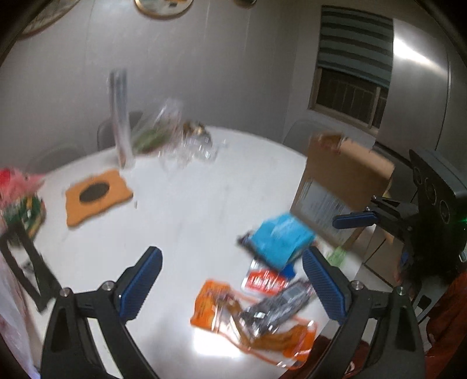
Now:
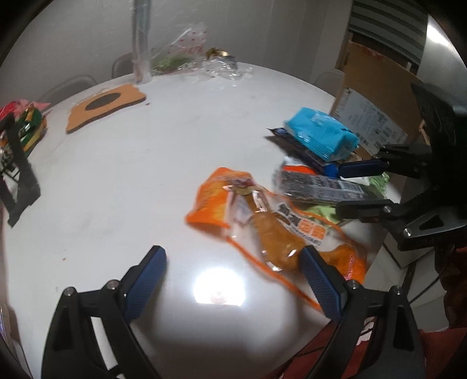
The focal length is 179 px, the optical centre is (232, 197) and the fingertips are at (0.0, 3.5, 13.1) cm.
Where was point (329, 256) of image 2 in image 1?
[284, 335]
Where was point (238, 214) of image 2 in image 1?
[223, 317]
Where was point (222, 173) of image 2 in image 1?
[208, 289]
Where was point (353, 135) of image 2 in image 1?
[307, 236]
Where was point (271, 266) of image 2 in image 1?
[246, 347]
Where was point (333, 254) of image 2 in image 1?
[288, 333]
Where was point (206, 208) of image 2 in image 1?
[202, 318]
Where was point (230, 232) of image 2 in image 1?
[219, 328]
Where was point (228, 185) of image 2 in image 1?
[214, 303]
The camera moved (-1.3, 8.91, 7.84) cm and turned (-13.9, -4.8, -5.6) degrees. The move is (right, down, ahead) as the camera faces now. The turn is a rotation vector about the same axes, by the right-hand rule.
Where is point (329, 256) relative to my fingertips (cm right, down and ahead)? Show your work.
In image 1: (284, 335)
Lens distortion: significant, but it mostly cancels in the depth
Without the rotation = (284, 335) rotated by (13.9, 4.8, 5.6) degrees = (282, 282)
Parallax in x = 282 − 329 = -47 px
Pixels from centre = 282 − 232 = 50 px
Depth = (focal length × move right − pixels from centre × move ahead) / parallax = (179 × (-1.3) − 50 × 7.84) / (-47) = (-232.7 − 392) / (-47) = -624.7 / (-47) = 13.3 cm
Right of the camera ≈ 8.5 cm
Down from the camera ≈ 5.2 cm
From the fingertips = (right, down, depth) − fingertips = (8.5, 5.2, 13.3) − (0.0, 3.5, 13.1) = (8.5, 1.7, 0.2) cm
Would the fingertips close on that exact spot? no
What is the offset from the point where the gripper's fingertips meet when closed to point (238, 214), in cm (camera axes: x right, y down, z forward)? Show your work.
In image 1: (223, 317)
Lens distortion: too large to triangulate
Depth by eye ≈ 14.3 cm
Right of the camera = (x − centre x) × depth / focal length = (238 − 232) × 14.3 / 179 = 0.5 cm
Down from the camera = (y − centre y) × depth / focal length = (214 − 197) × 14.3 / 179 = 1.4 cm
From the fingertips = (right, down, depth) − fingertips = (0.5, 1.4, 14.3) − (0.0, 3.5, 13.1) = (0.5, -2.1, 1.2) cm
Would the fingertips close on that exact spot? no
